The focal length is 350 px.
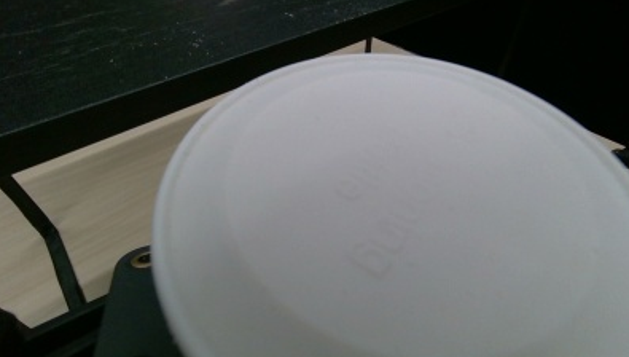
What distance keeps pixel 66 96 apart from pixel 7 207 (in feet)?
1.138

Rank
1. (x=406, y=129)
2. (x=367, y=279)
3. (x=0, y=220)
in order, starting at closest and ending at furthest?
(x=367, y=279), (x=406, y=129), (x=0, y=220)

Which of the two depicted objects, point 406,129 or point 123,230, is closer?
point 406,129

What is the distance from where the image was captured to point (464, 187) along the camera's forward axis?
0.074 meters

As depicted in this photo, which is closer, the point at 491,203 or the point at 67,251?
the point at 491,203

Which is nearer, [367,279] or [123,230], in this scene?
[367,279]

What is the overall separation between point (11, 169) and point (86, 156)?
0.359 meters

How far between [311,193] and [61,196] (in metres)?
0.428

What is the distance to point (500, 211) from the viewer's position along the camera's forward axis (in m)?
0.070

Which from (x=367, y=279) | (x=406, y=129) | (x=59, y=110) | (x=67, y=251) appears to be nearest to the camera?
(x=367, y=279)

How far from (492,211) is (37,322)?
1.201 feet

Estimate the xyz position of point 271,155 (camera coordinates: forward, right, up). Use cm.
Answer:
(7.9, -1.0, 0.5)

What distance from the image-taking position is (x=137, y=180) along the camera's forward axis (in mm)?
408

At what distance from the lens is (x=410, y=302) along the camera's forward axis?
0.058m

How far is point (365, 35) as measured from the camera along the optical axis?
0.205 metres

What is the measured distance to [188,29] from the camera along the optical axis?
0.182 m

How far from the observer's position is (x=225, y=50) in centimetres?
16.5

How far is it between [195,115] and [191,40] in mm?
345

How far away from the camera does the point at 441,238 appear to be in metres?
0.066

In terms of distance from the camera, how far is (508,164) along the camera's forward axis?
78mm

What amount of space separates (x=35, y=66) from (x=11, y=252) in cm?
28.2

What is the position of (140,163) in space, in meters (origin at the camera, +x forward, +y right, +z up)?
(0.430, -0.213, 0.019)

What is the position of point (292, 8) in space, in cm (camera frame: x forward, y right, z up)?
(20.2, -1.3, 9.9)
